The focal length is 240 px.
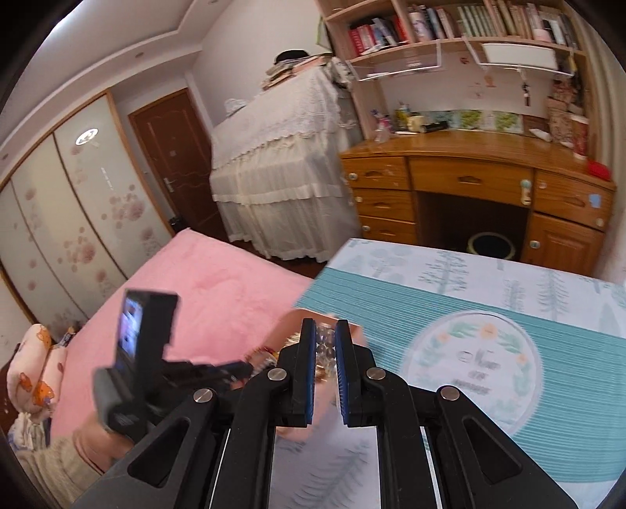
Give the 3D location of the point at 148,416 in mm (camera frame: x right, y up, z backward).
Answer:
(-128, -108, -116)

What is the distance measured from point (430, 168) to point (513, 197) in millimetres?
345

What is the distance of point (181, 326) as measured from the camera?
30.11 inches

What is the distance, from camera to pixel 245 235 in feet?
7.248

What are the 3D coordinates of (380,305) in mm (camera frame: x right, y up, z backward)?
(99, -63, -401)

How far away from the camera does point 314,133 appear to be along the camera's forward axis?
1.121m

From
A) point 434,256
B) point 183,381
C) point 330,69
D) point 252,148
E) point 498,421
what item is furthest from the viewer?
point 252,148

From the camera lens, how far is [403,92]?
107.5 cm

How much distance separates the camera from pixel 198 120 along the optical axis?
7.999 ft

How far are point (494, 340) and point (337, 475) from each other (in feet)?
0.915

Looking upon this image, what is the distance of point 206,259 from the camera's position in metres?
1.097

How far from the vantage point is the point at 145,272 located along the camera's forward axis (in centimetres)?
140.2

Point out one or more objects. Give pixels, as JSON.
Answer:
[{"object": "limp pearl strand", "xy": [325, 345]}]

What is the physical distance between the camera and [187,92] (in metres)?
2.183

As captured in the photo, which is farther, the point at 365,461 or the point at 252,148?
the point at 252,148

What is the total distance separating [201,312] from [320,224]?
795 millimetres

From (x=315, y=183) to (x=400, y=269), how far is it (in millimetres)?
849

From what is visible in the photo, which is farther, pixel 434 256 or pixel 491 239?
pixel 491 239
